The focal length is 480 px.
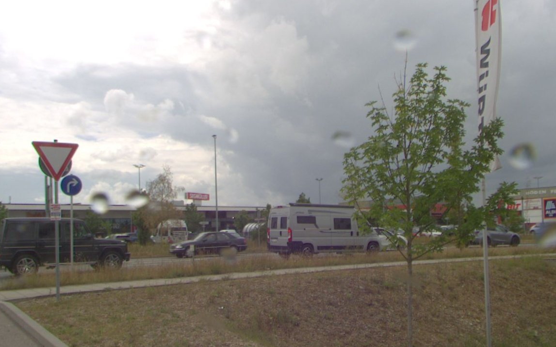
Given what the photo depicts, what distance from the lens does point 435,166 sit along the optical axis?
8330 millimetres

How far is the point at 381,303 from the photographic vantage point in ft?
37.1

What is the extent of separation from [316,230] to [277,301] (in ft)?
40.5

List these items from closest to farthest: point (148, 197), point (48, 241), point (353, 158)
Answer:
point (353, 158), point (48, 241), point (148, 197)

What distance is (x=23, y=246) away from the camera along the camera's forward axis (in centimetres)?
1546

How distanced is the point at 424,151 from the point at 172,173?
30513 mm

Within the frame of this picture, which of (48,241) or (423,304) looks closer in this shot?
(423,304)

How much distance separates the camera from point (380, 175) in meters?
8.27

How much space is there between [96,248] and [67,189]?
3684 mm

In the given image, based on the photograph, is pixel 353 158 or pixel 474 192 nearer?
pixel 474 192

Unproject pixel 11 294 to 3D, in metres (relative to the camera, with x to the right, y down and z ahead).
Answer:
(-5.81, 2.54, 10.06)

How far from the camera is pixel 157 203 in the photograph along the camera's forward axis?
118ft

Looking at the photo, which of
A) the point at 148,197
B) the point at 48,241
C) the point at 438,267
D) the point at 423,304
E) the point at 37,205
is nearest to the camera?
the point at 423,304

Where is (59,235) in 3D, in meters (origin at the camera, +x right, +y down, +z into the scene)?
(-8.08, 2.20, 17.32)

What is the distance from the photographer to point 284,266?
53.4ft

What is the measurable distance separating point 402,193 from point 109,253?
40.9 ft

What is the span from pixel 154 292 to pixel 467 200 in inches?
244

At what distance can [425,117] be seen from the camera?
797 cm

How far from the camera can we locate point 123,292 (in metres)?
9.82

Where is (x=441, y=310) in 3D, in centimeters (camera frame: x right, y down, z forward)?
(416, 336, 1201)

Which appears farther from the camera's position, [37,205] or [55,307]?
[37,205]

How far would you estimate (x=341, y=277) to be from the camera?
12.1 meters

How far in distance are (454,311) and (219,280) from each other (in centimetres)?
618
